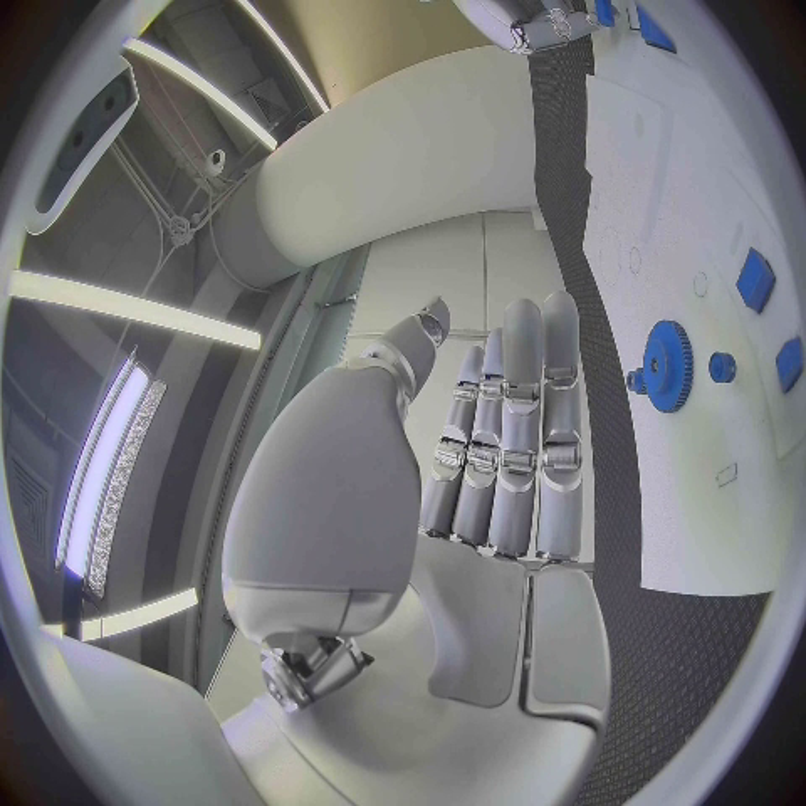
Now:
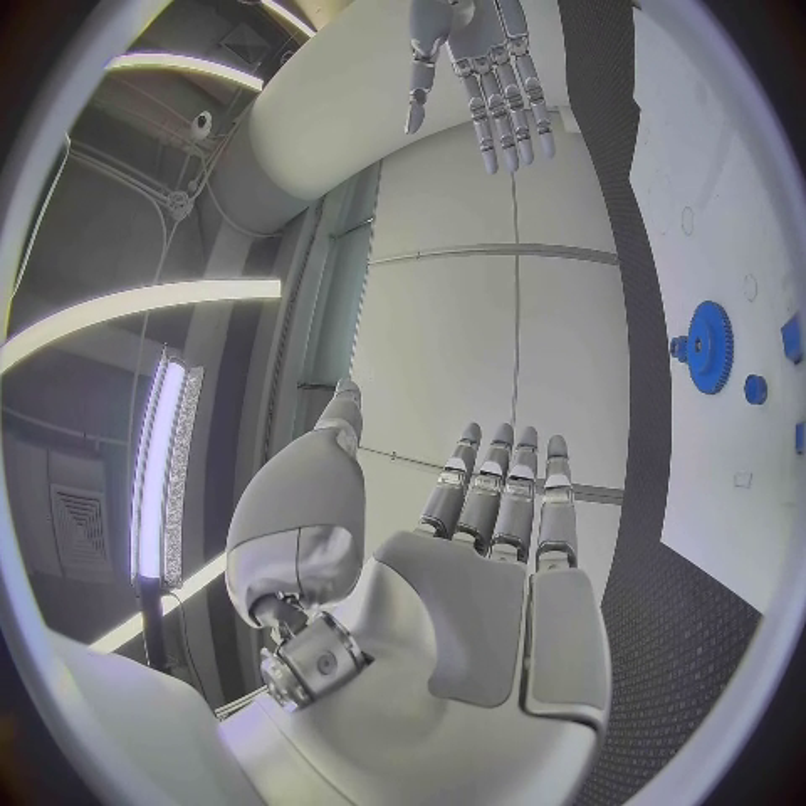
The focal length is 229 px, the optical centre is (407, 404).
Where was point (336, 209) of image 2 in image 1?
[324, 280]
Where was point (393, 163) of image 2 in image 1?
[380, 249]
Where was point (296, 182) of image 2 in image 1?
[291, 244]
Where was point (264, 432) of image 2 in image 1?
[222, 482]
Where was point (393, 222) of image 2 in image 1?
[374, 301]
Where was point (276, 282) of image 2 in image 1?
[257, 335]
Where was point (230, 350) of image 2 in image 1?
[202, 390]
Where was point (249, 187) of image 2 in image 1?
[247, 237]
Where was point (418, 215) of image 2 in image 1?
[398, 298]
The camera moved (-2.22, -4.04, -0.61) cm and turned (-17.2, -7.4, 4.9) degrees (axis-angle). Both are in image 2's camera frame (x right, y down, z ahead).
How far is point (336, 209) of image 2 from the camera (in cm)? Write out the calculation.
Same point in image 1: (324, 280)
Lens distortion: too large to triangulate
Depth by eye ≈ 189.4 cm
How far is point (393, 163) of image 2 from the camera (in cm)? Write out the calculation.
Same point in image 1: (380, 249)
Lens distortion: too large to triangulate
Depth by eye ≈ 141.2 cm
